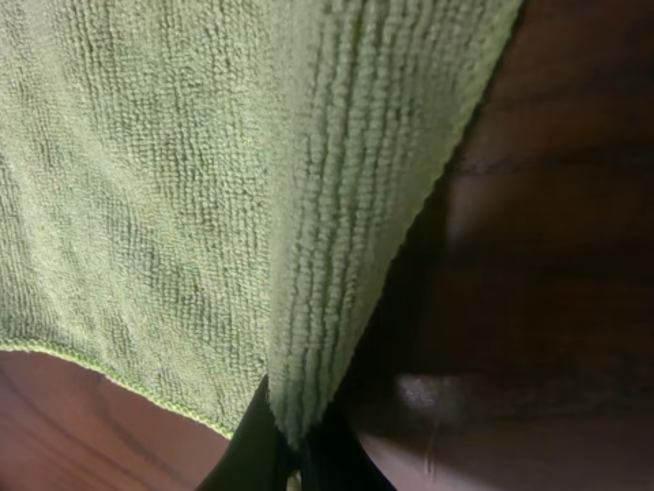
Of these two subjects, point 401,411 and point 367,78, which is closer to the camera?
point 367,78

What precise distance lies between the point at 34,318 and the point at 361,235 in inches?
5.08

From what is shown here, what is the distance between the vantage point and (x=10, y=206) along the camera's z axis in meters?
0.132

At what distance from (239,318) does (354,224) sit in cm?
4.2

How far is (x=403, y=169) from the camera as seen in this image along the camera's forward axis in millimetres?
66

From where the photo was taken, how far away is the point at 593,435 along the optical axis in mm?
70

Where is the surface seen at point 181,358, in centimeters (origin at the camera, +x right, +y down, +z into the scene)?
(-3.7, 2.9, 11.1)

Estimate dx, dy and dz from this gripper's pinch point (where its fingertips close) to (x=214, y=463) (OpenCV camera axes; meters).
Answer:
(-0.025, 0.031, 0.035)

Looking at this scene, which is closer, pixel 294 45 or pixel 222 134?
pixel 294 45

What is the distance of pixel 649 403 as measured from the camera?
0.211ft

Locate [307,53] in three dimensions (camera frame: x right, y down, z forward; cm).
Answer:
(-0.3, -2.7, 6.1)

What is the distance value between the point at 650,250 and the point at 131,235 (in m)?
0.101

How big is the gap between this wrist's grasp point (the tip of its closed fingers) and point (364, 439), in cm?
1.7

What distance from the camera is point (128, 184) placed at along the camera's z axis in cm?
10.0

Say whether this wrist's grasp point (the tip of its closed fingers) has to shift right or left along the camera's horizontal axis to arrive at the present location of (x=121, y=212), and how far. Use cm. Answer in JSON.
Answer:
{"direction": "left", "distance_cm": 4.2}

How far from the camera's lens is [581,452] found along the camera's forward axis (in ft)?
0.235

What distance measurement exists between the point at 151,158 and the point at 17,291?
89mm

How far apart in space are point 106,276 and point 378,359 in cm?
7.8

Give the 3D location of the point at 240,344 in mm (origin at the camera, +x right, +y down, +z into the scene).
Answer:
(-20, 22, 99)

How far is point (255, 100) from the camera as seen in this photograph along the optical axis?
0.257 feet

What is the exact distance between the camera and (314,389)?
0.247ft

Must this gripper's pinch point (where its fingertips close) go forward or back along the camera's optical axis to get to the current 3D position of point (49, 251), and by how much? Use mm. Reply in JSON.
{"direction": "forward", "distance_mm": 36}

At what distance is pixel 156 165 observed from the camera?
9.3 centimetres

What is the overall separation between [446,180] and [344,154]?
0.016m
